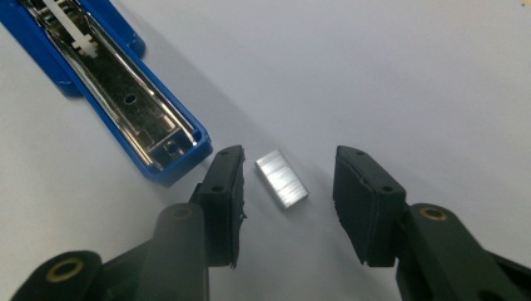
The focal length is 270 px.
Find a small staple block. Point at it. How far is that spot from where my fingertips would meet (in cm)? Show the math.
Where the fingertips would meet: pixel (286, 165), depth ≈ 11.2 cm
Small staple block: pixel (288, 190), depth ≈ 11.6 cm
Ahead = object depth - fingertip depth = 11.6 - 11.2 = 0.4 cm
Right of the fingertips ≈ 0.1 cm
Down from the fingertips ≈ 1.0 cm
Distance = √(ahead² + right² + down²) = √(0.4² + 0.1² + 1.0²) = 1.1 cm
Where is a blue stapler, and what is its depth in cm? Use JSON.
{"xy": [74, 34], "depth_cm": 11.6}
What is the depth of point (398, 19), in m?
0.156
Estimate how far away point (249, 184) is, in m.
0.123
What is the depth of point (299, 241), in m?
0.113
